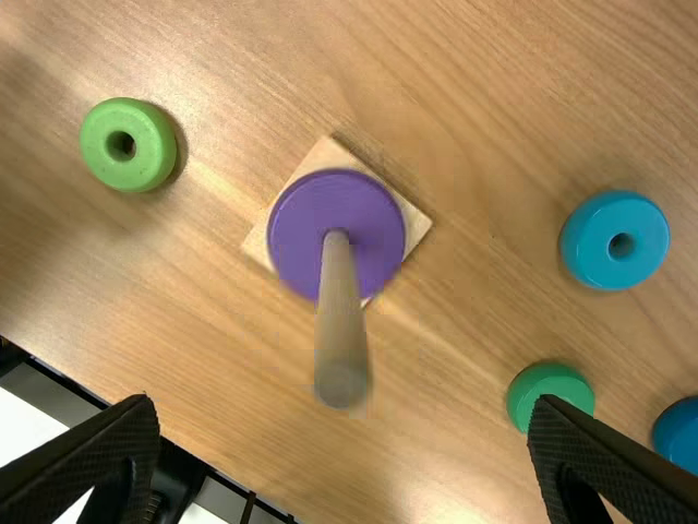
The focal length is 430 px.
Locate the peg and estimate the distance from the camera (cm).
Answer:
[344, 317], 12.5 cm

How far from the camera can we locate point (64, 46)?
0.242 metres

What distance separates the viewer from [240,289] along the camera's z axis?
0.283 m

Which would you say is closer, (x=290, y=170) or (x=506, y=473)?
(x=290, y=170)

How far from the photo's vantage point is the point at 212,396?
305 millimetres

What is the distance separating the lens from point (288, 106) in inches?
9.92

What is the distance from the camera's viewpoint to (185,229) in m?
0.272

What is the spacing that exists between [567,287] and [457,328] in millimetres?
78

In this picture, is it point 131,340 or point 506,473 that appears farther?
point 506,473

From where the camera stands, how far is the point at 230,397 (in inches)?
12.01

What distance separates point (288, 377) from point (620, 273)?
22.7cm

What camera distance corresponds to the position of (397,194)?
0.249 metres

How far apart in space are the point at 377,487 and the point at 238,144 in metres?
0.273

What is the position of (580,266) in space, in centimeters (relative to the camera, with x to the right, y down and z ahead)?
(14.8, 0.2, 26.0)

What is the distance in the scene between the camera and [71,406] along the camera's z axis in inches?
13.06

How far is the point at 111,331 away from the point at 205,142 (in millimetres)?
146

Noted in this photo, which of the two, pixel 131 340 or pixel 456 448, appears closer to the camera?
pixel 131 340

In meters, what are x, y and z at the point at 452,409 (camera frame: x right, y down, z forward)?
(0.081, 0.107, 0.310)
